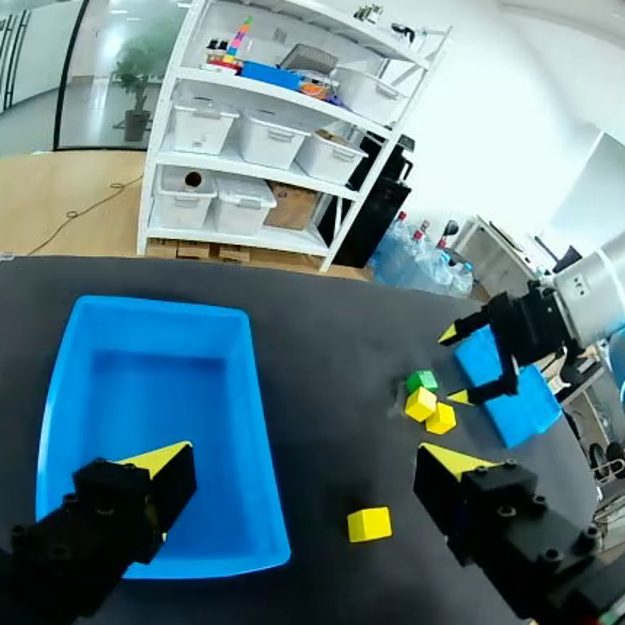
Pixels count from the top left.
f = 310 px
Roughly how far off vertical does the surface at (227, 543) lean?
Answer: 88°.
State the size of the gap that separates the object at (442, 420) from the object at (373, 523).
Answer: 15.5 cm.
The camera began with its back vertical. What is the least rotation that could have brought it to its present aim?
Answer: 38°.
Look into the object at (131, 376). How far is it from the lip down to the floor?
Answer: 6.8 cm.
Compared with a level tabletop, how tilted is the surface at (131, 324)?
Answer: 89°.
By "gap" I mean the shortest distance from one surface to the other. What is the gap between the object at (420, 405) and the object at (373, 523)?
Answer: 15.3 cm.
